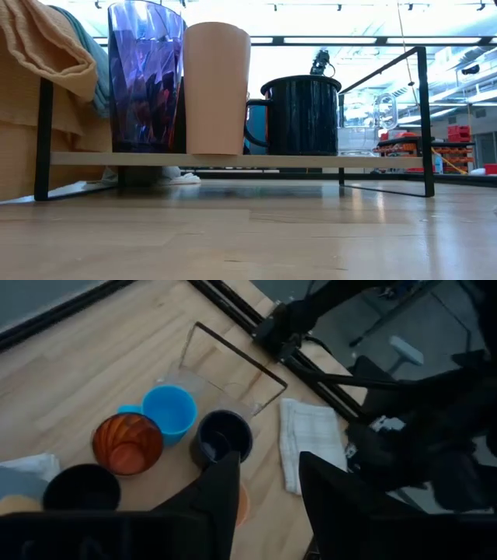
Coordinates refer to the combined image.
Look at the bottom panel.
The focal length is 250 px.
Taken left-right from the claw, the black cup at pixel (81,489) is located 21.8 cm left.
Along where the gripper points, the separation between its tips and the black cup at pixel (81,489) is 16.3 cm.
